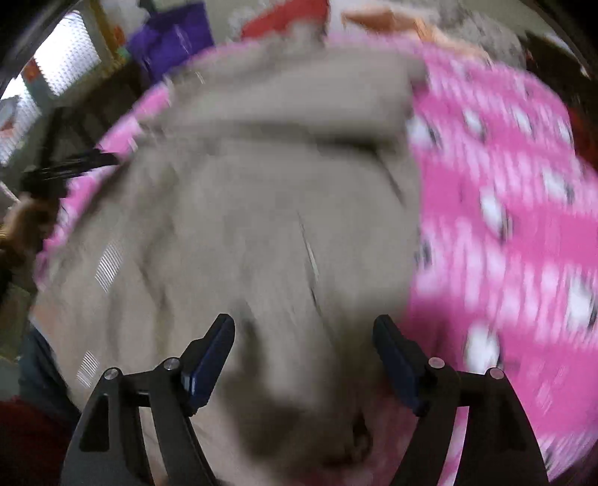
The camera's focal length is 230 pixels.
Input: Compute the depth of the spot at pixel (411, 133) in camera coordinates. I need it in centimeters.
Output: Roughly 18.8 cm.
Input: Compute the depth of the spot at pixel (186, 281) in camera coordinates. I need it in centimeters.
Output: Roughly 15.3 cm.
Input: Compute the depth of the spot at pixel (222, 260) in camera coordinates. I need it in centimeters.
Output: Roughly 15.6 cm.
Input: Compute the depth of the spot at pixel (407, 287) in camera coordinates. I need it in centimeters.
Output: Roughly 14.1 cm.
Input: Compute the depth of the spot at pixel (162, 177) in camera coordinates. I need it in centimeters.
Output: Roughly 21.0 cm.
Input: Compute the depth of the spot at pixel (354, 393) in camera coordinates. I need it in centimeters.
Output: Roughly 11.7 cm.
